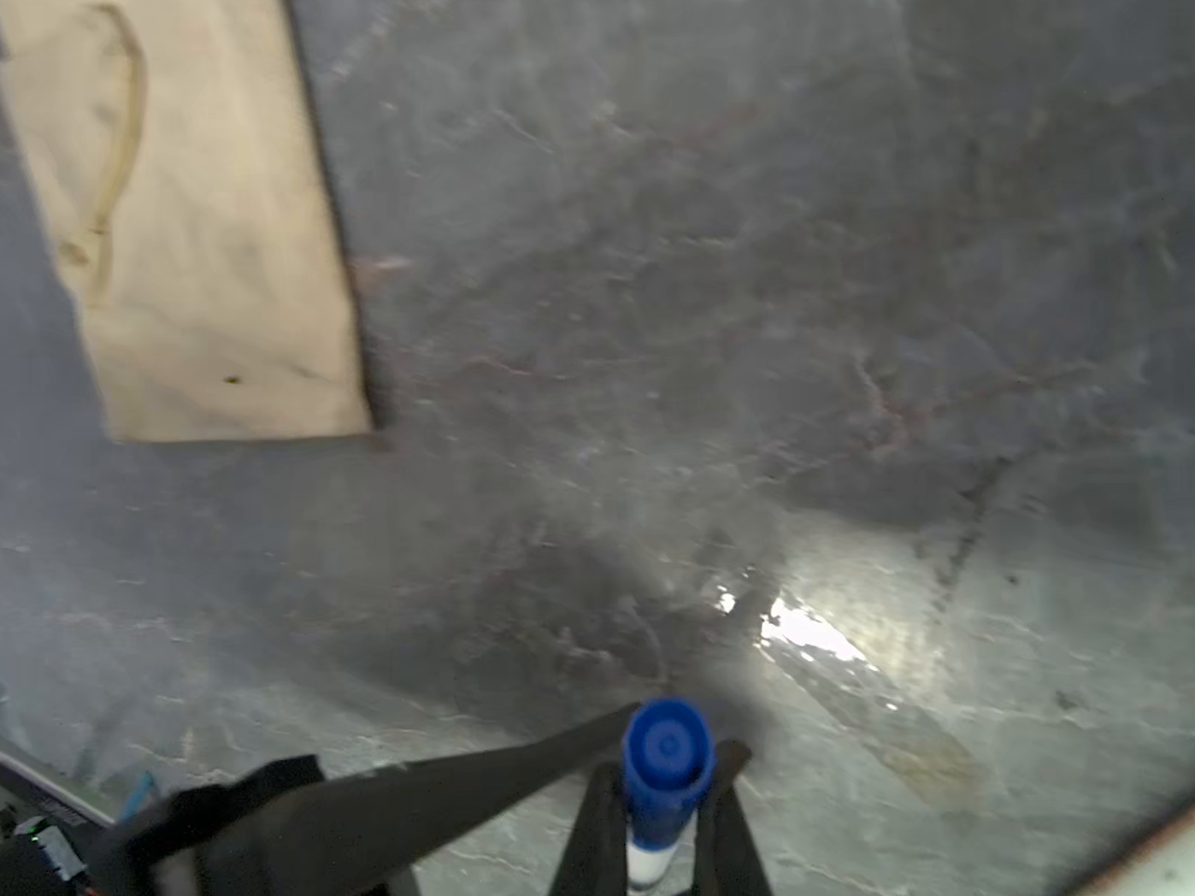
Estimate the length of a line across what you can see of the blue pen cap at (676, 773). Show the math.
Actual size ≈ 1.2 cm
Edges: (623, 773), (711, 773)
Size in pixels = 711 - 623 = 88 px
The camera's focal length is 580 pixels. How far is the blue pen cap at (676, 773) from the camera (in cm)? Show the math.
Distance from the camera = focal length * actual size / size in pixels = 580 * 1.2 / 88 = 7.9 cm
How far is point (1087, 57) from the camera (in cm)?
9.9
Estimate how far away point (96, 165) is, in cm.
19.5
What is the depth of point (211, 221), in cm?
18.5
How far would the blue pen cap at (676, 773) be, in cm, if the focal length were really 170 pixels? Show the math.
Distance from the camera = focal length * actual size / size in pixels = 170 * 1.2 / 88 = 2.3 cm
